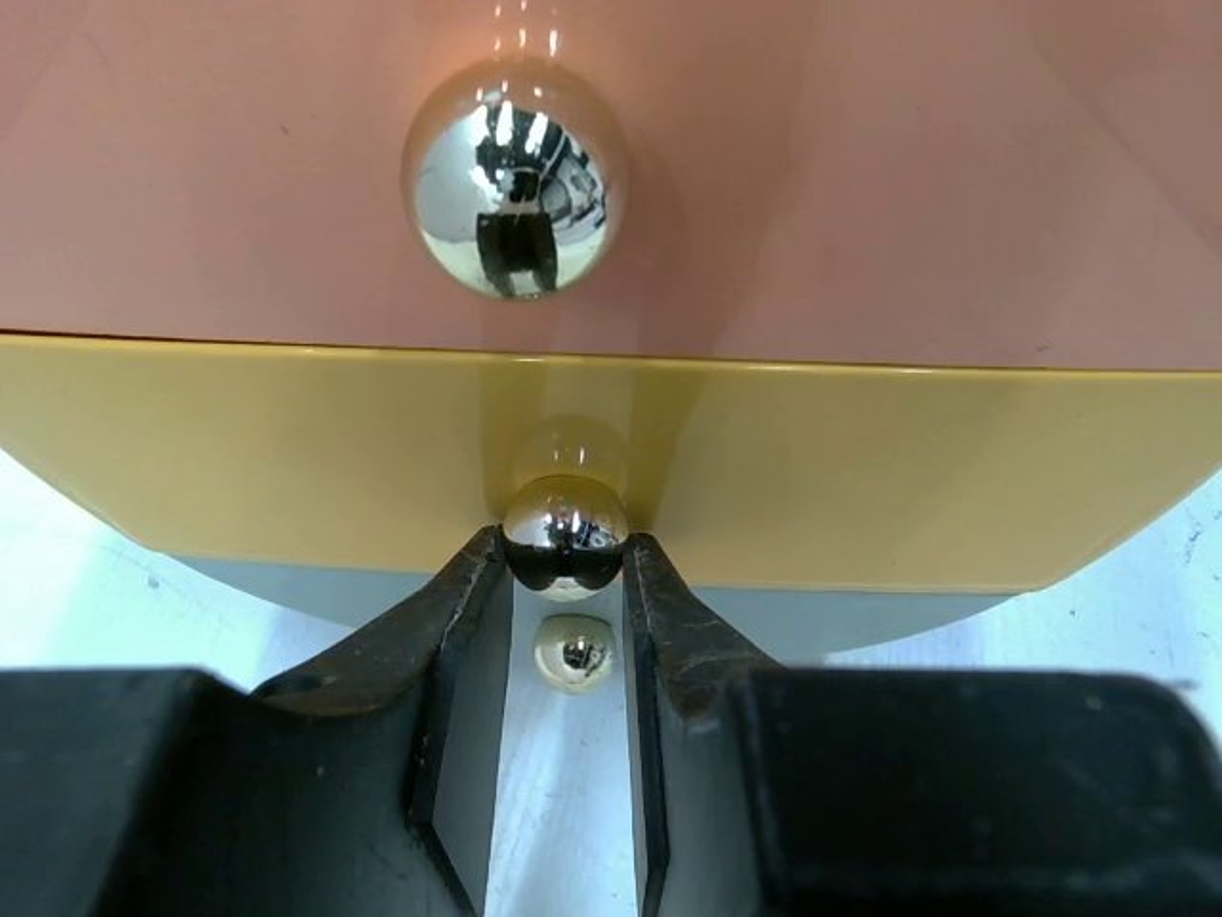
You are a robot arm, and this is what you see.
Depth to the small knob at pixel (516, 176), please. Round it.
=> The camera is 3 inches from the small knob at pixel (516, 176).
